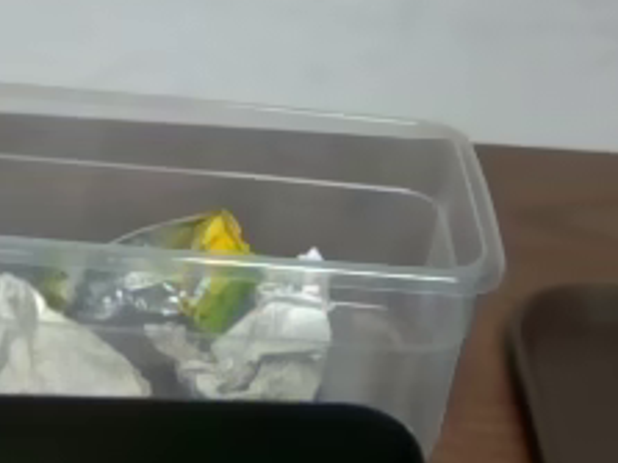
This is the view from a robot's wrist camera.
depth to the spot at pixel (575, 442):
37.1 cm.
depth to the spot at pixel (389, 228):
42.8 cm.
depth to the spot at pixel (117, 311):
30.8 cm.
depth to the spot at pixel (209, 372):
32.4 cm.
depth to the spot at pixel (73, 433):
31.9 cm.
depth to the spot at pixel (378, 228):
43.0 cm.
